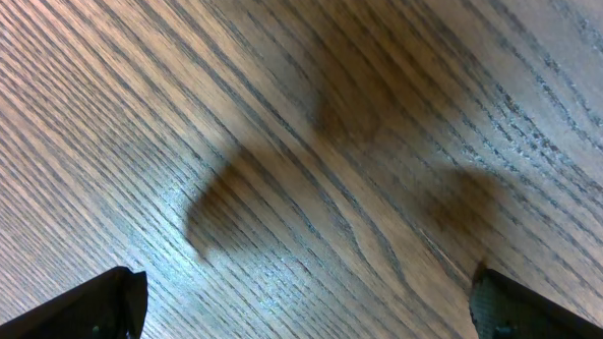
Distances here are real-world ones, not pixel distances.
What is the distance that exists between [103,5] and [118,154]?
0.043 meters

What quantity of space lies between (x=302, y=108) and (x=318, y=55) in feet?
0.047

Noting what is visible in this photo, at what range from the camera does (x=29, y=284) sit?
0.424 feet

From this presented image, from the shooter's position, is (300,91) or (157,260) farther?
(157,260)

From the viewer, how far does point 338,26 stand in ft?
0.273

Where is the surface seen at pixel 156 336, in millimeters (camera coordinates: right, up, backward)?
(-56, -64, -125)

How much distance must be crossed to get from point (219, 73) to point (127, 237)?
67 mm

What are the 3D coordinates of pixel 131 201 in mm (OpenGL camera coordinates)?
(-57, -11, -109)

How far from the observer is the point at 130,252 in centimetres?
11.6

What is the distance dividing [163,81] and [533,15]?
0.314ft

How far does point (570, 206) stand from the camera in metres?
0.086

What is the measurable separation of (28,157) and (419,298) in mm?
138

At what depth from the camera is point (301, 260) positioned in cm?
10.4

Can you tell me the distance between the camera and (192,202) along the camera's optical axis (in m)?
0.105

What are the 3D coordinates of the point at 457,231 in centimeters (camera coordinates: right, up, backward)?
(4.4, -1.8, -9.3)

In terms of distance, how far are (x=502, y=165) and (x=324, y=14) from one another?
0.060 m

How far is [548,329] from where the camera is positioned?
0.065 meters

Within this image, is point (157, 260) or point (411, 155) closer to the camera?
point (411, 155)

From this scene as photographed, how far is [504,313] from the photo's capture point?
78 mm

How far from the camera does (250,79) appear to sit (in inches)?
3.58

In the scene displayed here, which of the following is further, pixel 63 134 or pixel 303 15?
pixel 63 134
